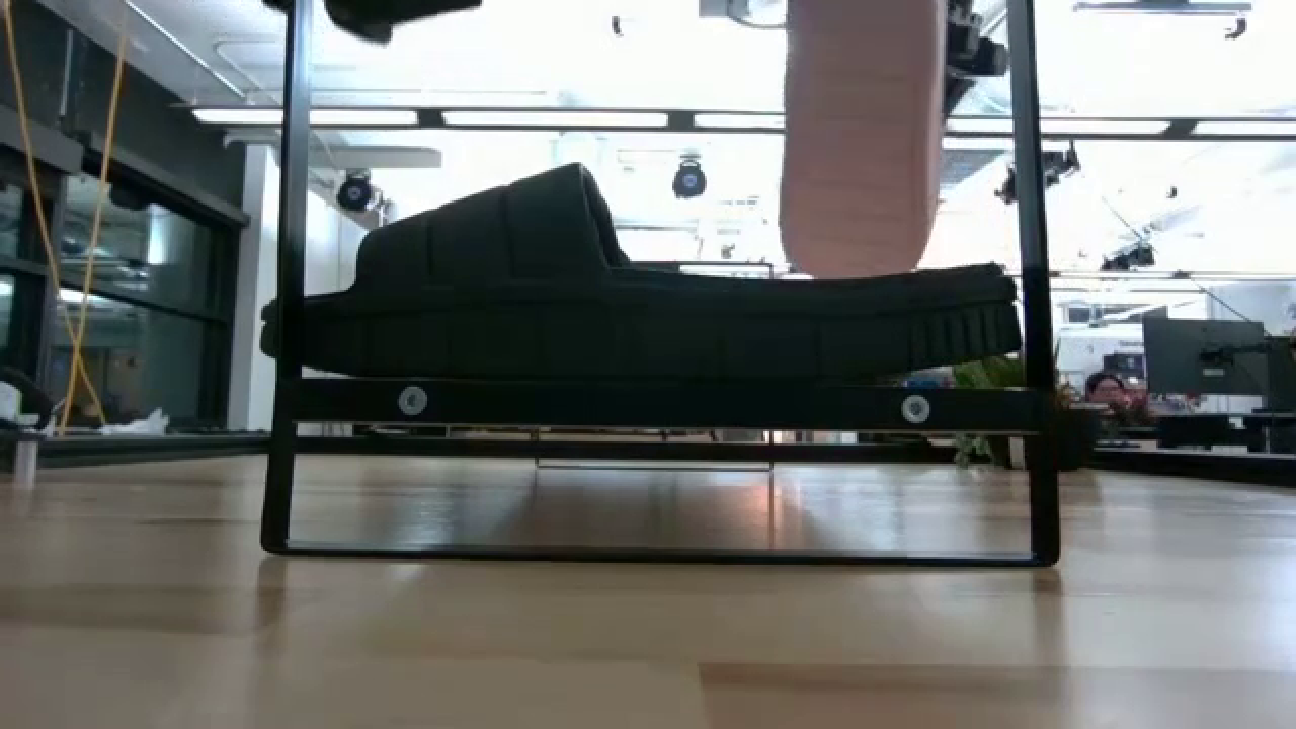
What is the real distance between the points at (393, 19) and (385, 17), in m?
0.005
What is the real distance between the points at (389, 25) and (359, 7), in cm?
1.7
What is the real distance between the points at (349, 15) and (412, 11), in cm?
6.9
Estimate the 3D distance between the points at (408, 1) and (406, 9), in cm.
0.4
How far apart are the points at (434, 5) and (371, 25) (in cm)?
4.1
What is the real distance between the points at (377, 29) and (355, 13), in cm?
1.5
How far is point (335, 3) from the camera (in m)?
0.362
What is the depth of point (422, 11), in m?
0.352
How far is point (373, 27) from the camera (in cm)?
36.8
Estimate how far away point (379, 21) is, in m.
0.358
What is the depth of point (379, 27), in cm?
36.9
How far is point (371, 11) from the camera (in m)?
0.357
